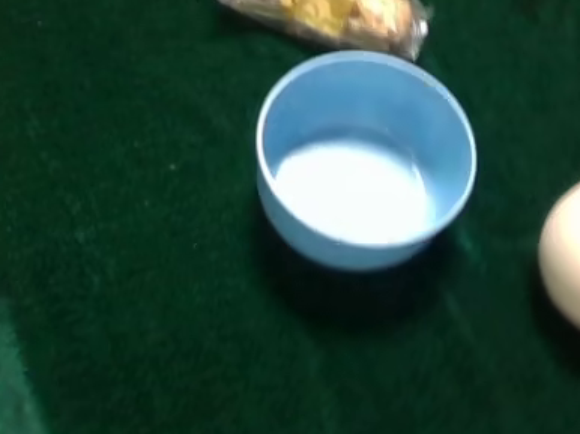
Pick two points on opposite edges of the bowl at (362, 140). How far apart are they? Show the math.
Physical span ≈ 11.8 cm
Opposite edges: (365, 51), (365, 269)
Span in pixels = 269 − 51 = 218 px
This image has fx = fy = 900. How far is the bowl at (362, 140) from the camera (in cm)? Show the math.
Distance from the camera = focal length × physical span / span in pixels = 900 × 11.8 / 218 = 48.7 cm
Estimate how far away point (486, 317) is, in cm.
48.9
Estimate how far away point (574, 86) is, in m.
0.57
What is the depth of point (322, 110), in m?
0.51
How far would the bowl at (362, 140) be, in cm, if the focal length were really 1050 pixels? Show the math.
Distance from the camera = focal length × physical span / span in pixels = 1050 × 11.8 / 218 = 56.8 cm
